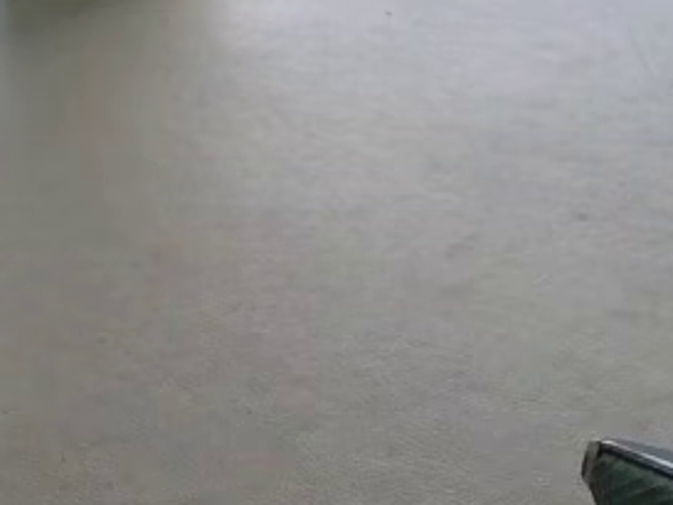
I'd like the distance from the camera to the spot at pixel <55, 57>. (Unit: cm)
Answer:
26 cm
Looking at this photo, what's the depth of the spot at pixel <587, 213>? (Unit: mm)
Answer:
196 mm
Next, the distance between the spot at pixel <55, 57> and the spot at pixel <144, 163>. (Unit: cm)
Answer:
6 cm
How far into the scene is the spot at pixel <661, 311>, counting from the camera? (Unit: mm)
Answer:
174 mm
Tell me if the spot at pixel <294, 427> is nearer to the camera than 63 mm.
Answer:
no
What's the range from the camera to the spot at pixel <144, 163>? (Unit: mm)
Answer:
213 mm
